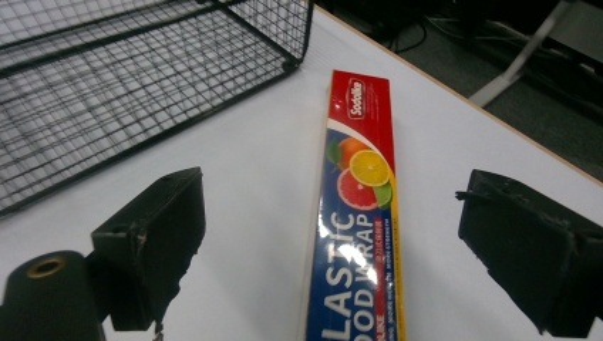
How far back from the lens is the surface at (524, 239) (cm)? About 6.9cm
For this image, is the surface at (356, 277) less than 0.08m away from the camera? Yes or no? No
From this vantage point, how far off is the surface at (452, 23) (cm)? About 168.9cm
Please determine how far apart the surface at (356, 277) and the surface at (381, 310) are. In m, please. About 0.021m
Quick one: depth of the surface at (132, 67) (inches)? About 12.7in
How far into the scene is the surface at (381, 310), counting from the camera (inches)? About 6.4in
